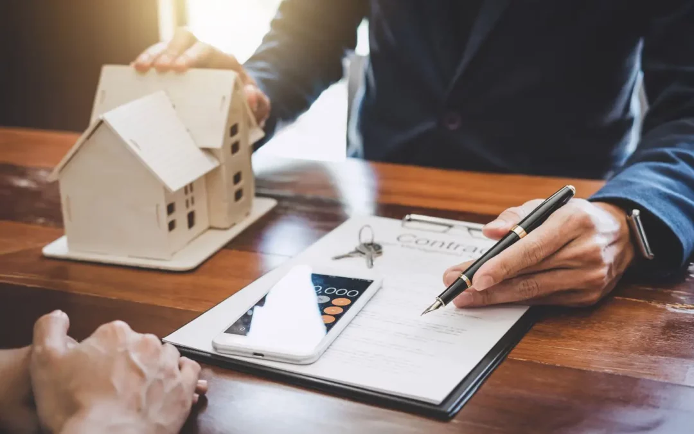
Prompt: how far apart the contract paper at (387,317) and the wooden miniature house at (159,164)
(Unit: cm) Reply in plain English.
Response: Estimated: 22.2 cm.

Prompt: Tell me the distance between the black clipboard at (385,397) and the smartphone at (298,314). (Unit: cm) Reply in plain English.
Response: I'd say 10.7 cm.

Prompt: Taking depth into account, what's the distance between the black fountain pen at (504,244) and the surface at (476,326) in cm? Reply in plain English.
Response: Close to 6.9 cm.

Prompt: how far the surface at (646,357) from the surface at (90,157)
(Unit: cm) Reply in plain English.
Response: Somewhere around 44.6 cm.

Prompt: Can you see whether the black clipboard at (385,397) or the wooden miniature house at (159,164) is farther from the camera? Reply in plain English.
Response: Probably the wooden miniature house.

